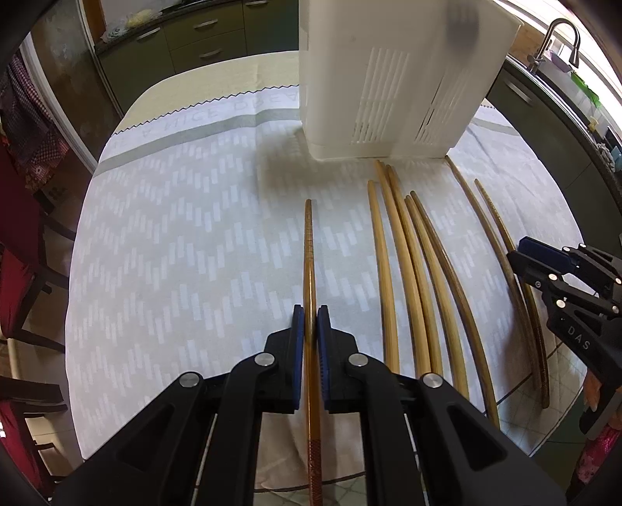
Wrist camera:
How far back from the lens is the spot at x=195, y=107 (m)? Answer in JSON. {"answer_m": 0.212}
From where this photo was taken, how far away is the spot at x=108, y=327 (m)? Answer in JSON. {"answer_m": 0.118}
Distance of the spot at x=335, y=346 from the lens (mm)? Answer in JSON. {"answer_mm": 88}
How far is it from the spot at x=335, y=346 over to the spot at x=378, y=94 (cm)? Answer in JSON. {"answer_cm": 14.2}
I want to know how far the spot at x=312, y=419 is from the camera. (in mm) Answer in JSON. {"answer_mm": 106}
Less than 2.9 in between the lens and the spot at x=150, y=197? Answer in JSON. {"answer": false}
